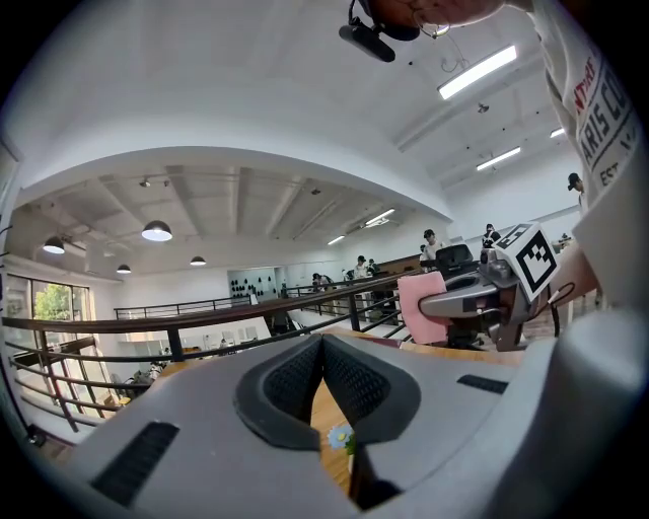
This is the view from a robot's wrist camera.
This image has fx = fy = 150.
Depth estimate for the spot at x=416, y=161, please. Give it in cm. -> 291.2
Tell me the distance from the camera to the spot at x=437, y=163. Give it in cm. -> 288.6
From this vantage point, how far off is the spot at x=191, y=318 (cm)? -> 65.8
Given the spot at x=370, y=133 and the spot at x=240, y=157, return the one closer to the camera. -> spot at x=240, y=157
